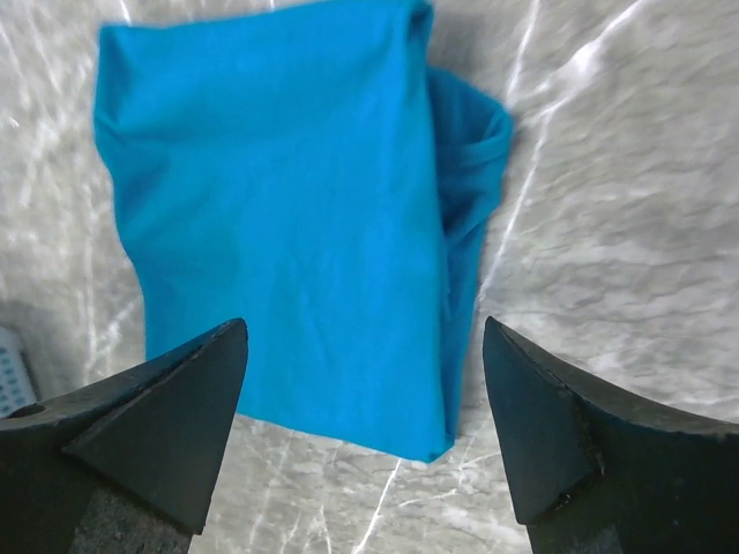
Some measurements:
distance from camera to point (604,294)? A rough figure will do.

21 centimeters

I want the one farther from the camera, point (389,130) or point (158,134).

point (158,134)

Which is closest to the camera between point (515,39) and point (368,451)?

point (515,39)

the depth at point (461,124)? A rough figure will do.

21 centimeters

What depth does the camera see point (564,244) at? A rough figure will do.

22 centimeters

Calculate the distance from point (389,130) to point (158,134). A rough figure will do.

14 centimeters

